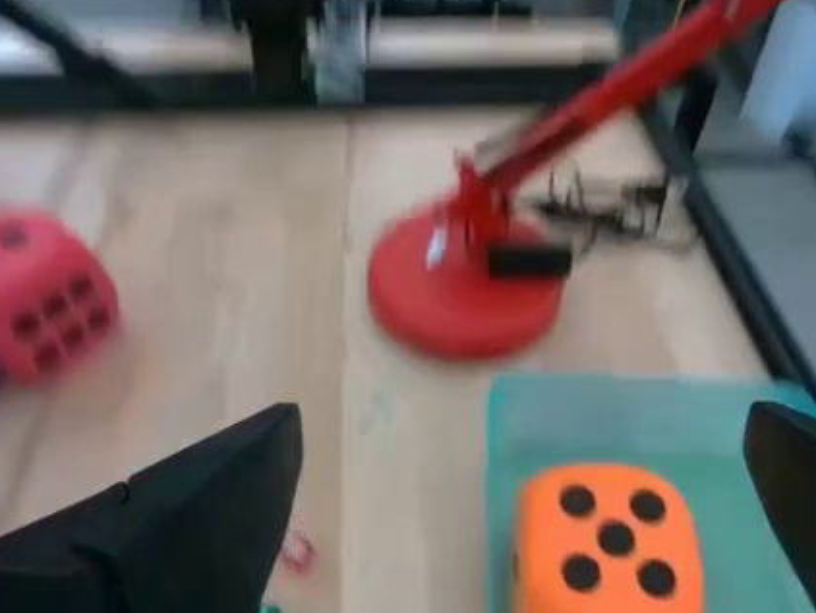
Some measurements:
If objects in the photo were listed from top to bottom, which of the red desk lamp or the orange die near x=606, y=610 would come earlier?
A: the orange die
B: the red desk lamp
B
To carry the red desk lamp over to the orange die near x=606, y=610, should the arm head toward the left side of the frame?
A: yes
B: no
B
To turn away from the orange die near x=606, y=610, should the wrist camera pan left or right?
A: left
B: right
A
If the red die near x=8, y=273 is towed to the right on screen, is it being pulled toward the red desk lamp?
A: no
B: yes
B
